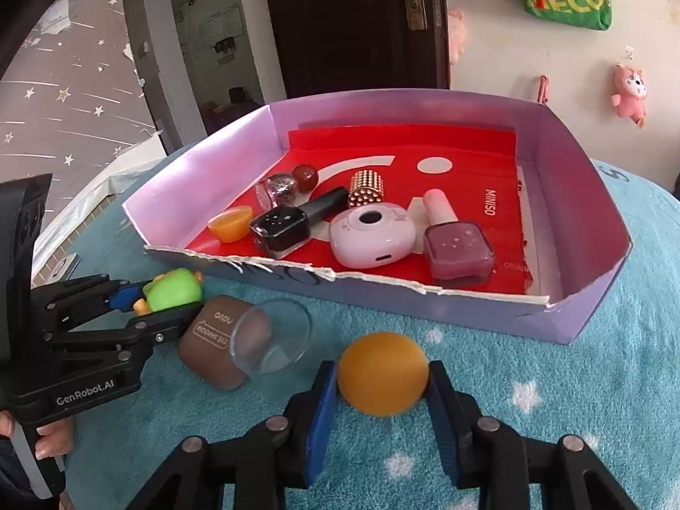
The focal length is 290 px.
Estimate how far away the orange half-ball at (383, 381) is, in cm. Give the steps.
True size ≈ 3.4 cm
Edge pixels: (383, 331), (383, 416)
Size in the image = 416 - 331 = 85 px
Depth = focal length × true size / size in the image = 290 × 3.4 / 85 = 11.6 cm
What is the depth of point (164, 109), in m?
1.362
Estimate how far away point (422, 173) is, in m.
0.235
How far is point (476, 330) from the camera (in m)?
0.136
